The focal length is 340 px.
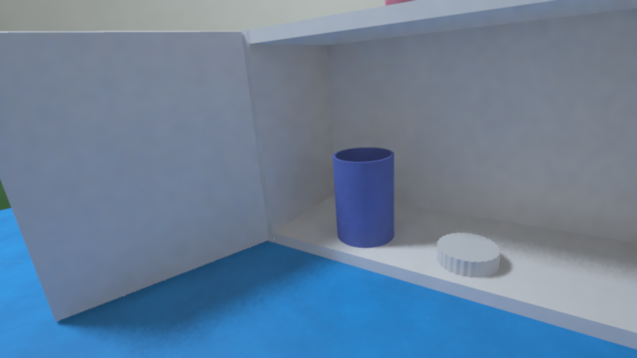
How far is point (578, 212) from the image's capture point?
379 millimetres

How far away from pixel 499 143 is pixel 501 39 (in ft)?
0.380

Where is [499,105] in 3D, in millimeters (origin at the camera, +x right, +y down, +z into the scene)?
(209, -85, 391)

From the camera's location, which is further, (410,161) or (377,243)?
(410,161)

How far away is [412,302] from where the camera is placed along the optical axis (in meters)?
0.316

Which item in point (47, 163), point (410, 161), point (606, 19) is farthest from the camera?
point (410, 161)

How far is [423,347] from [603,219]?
0.265 metres

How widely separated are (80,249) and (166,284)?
0.301 ft

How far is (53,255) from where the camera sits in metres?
0.311

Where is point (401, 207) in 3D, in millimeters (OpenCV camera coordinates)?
(120, 41, 491)

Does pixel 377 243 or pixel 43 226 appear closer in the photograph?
pixel 43 226

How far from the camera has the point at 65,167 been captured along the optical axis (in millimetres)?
302

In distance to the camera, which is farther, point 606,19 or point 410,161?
point 410,161

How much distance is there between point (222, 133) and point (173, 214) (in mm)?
104

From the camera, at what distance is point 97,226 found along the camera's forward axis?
1.071 ft

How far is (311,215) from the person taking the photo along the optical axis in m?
0.485

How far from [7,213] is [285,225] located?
55.7 cm

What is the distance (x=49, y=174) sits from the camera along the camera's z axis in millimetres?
296

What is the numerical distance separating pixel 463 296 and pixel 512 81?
0.791 ft

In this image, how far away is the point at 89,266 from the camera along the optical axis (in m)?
0.330

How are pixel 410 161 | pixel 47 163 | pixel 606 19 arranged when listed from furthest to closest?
1. pixel 410 161
2. pixel 606 19
3. pixel 47 163

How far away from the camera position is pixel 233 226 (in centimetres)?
41.3

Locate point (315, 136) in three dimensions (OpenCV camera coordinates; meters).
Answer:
(-0.005, -0.062, 0.495)
